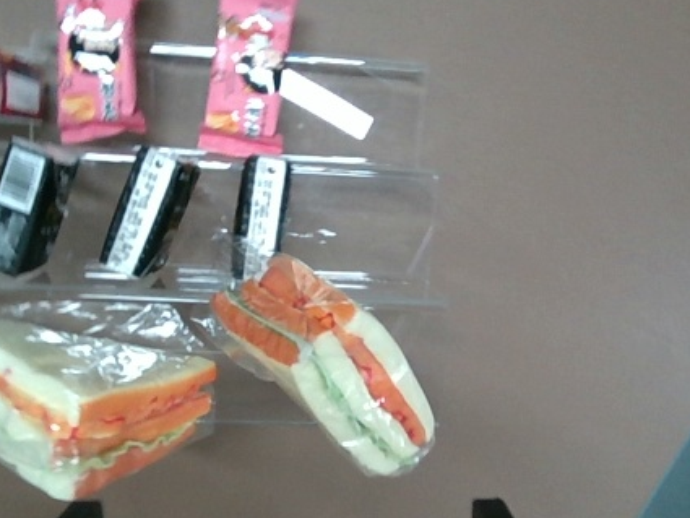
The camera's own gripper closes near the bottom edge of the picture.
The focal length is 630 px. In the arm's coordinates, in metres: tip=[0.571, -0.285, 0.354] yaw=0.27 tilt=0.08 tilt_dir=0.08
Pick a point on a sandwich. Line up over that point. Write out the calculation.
Sandwich: at (327, 362)
Where the gripper would land: (289, 379)
Error right in the image ≈ 0.015 m
Error up in the image ≈ 0.006 m
Image right, in the arm's axes = (cos(yaw), sin(yaw)) = (cos(0.27), sin(0.27)) = (0.964, 0.267)
Image up, in the arm's axes = (-sin(yaw), cos(yaw)) = (-0.267, 0.964)
Move = error right · image right + error up · image up = 0.015 · (0.964, 0.267) + 0.006 · (-0.267, 0.964) = (0.013, 0.010) m
Target = tip + move = (0.571, -0.285) + (0.013, 0.010) = (0.584, -0.275) m
Distance to move = √(0.013² + 0.010²) = 0.016 m
Lined up already (within 0.02 m)? 0.016 < 0.02, so yes
